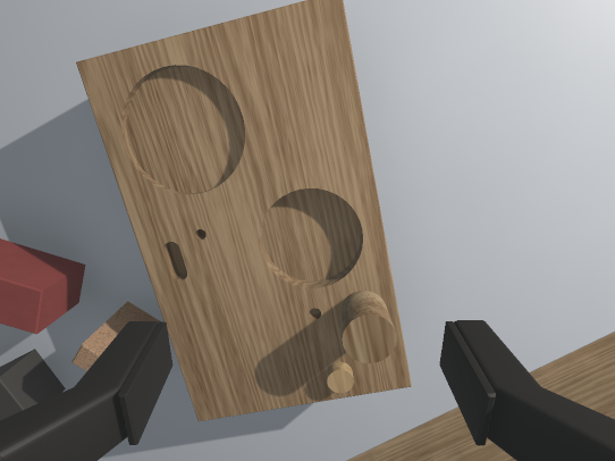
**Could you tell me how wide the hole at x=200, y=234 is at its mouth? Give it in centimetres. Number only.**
0.5

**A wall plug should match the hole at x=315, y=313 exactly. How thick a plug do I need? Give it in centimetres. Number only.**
0.6

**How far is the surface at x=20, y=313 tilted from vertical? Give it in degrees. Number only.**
90

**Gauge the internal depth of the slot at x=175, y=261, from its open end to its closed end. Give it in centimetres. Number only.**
0.8

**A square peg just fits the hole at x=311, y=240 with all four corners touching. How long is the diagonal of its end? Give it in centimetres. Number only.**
4.7

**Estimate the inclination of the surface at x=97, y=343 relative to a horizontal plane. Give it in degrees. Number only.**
90

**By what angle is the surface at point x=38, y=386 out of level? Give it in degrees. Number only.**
90

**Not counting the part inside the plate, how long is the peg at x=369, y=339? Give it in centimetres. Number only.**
2.6

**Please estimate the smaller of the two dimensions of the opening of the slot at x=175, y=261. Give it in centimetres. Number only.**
0.8

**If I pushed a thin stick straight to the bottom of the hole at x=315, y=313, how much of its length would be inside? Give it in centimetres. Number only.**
0.6

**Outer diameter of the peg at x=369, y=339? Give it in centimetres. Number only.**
2.2

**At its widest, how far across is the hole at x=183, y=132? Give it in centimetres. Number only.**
5.3

